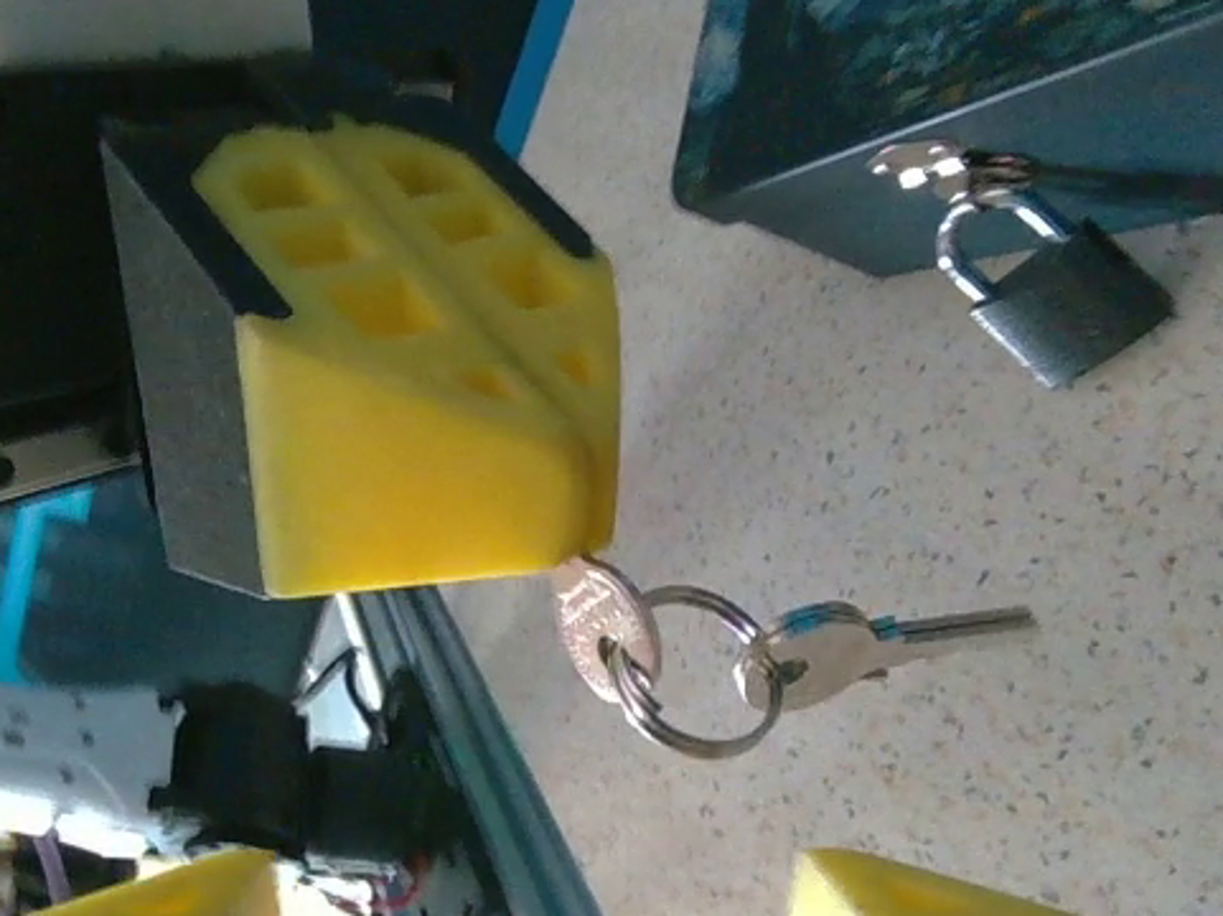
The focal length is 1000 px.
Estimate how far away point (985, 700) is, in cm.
24.8
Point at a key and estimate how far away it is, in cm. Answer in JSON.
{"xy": [601, 609], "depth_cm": 11.1}
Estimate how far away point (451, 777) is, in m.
0.529
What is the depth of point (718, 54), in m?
0.279
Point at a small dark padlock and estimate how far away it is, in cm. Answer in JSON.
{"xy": [1074, 304], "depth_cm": 22.2}
